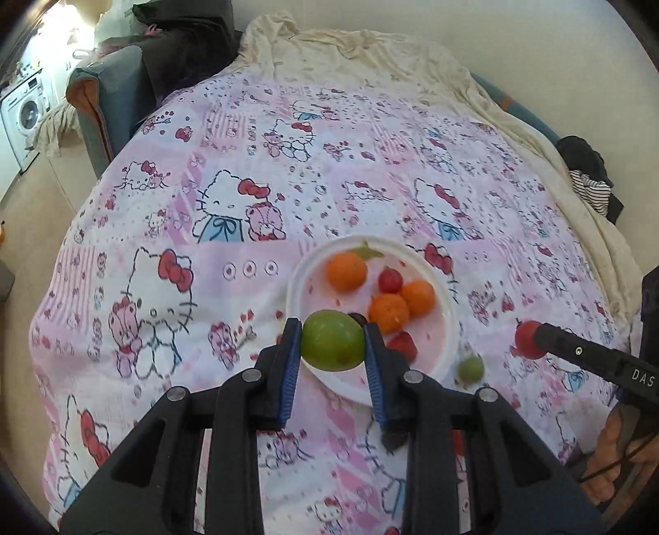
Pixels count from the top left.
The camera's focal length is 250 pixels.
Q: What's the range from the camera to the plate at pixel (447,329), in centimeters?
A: 26.6 cm or so.
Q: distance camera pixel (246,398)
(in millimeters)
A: About 68 mm.
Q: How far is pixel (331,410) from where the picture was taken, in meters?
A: Close to 0.201 m.
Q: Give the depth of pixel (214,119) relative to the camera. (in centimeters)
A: 35.9 cm, roughly.
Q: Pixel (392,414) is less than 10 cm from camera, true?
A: Yes.
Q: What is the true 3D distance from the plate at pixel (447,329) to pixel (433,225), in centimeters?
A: About 16.5 cm, straight-line.
